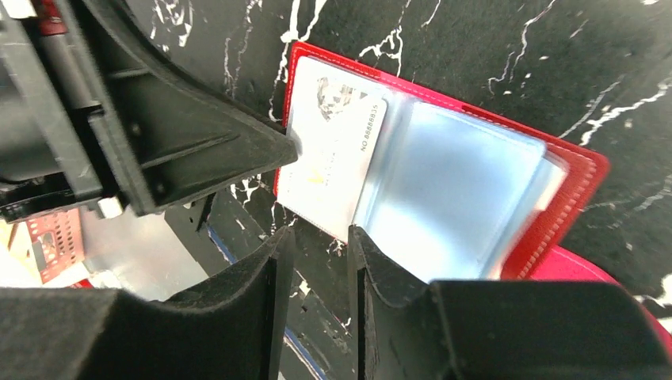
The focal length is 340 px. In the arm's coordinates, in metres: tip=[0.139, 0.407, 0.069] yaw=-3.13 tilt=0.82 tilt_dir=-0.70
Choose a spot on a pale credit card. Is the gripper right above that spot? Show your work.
Pale credit card: pixel (337, 111)
Where the gripper would land: (376, 201)
Gap right in the picture ≈ -0.023 m
Gap up in the picture ≈ 0.045 m
Picture right, in the arm's axes = (cos(yaw), sin(yaw)) = (cos(-3.13), sin(-3.13)) = (-1.000, -0.012)
Picture up, in the arm's axes = (-sin(yaw), cos(yaw)) = (0.012, -1.000)
Move = gap right * picture right + gap up * picture up = -0.023 * (-1.000, -0.012) + 0.045 * (0.012, -1.000) = (0.024, -0.045) m
Target = tip + move = (0.139, 0.407) + (0.024, -0.045) = (0.163, 0.362) m
Length of the move = sqrt(0.024^2 + (-0.045)^2) = 0.051 m
Lined up (within 0.02 m)? 0.051 >= 0.02, so no
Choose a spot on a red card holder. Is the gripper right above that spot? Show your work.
Red card holder: pixel (586, 164)
Where the gripper would land: (376, 201)
Gap right in the picture ≈ 0.085 m
Gap up in the picture ≈ 0.034 m
Picture right, in the arm's axes = (cos(yaw), sin(yaw)) = (cos(-3.13), sin(-3.13)) = (-1.000, -0.012)
Picture up, in the arm's axes = (-sin(yaw), cos(yaw)) = (0.012, -1.000)
Move = gap right * picture right + gap up * picture up = 0.085 * (-1.000, -0.012) + 0.034 * (0.012, -1.000) = (-0.085, -0.035) m
Target = tip + move = (0.139, 0.407) + (-0.085, -0.035) = (0.054, 0.372) m
Length of the move = sqrt((-0.085)^2 + (-0.035)^2) = 0.092 m
Lined up (within 0.02 m)? 0.092 >= 0.02, so no
